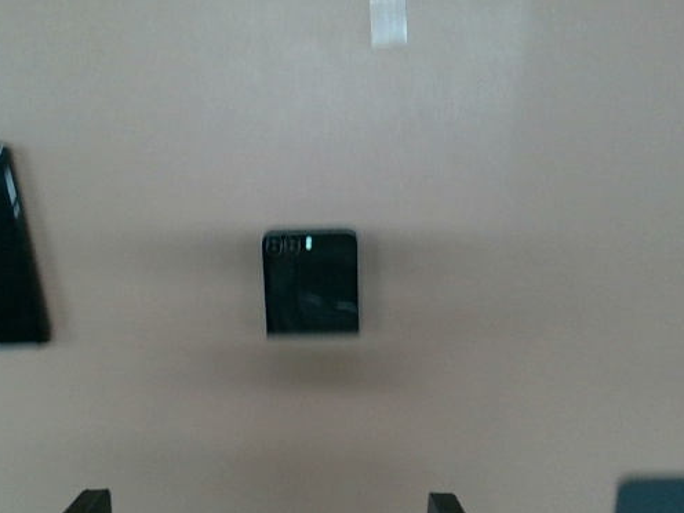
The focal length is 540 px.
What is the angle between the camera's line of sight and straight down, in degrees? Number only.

12

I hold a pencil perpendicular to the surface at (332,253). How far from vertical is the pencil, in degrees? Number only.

3

